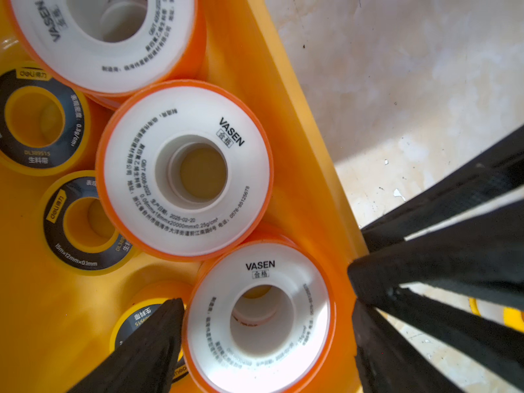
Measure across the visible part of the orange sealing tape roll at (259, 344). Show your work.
Physical span ≈ 6.5 cm
Opposite edges: (185, 314), (330, 314)
Span in pixels = 330 - 185 = 145 px
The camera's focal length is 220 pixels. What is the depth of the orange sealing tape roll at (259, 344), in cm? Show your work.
Distance from the camera = focal length * physical span / span in pixels = 220 * 6.5 / 145 = 9.9 cm
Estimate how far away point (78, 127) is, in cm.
11.3
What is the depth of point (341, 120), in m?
0.151
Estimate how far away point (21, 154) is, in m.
0.111
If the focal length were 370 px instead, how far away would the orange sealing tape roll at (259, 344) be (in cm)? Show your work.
Distance from the camera = focal length * physical span / span in pixels = 370 * 6.5 / 145 = 16.6 cm
